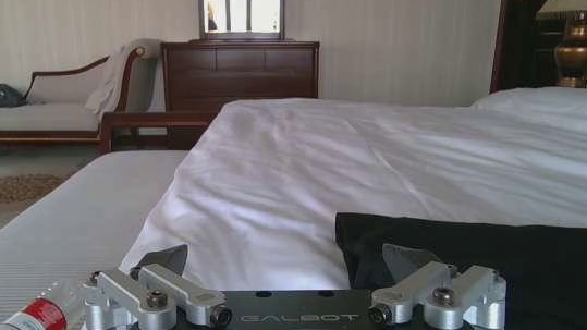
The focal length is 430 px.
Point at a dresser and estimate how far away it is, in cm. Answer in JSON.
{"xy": [209, 73], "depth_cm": 319.7}
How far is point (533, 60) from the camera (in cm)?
351.8
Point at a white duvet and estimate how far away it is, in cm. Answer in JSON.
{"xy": [253, 200], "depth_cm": 65.8}
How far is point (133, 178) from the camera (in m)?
1.363
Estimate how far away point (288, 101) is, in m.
1.674
